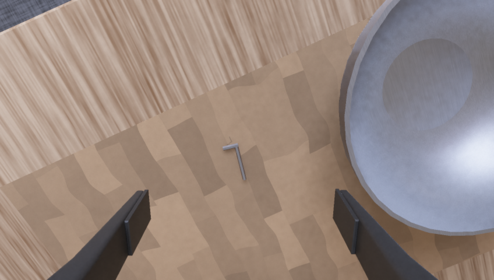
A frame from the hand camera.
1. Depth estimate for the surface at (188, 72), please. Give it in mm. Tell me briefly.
Around 248 mm.
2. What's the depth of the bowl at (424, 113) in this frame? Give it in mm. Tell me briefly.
Estimated at 265 mm.
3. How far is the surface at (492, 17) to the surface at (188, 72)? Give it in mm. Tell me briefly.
roughly 221 mm
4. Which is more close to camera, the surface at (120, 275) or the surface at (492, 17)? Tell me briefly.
Looks like the surface at (492, 17).
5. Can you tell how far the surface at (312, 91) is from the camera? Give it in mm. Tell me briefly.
It's about 258 mm away.
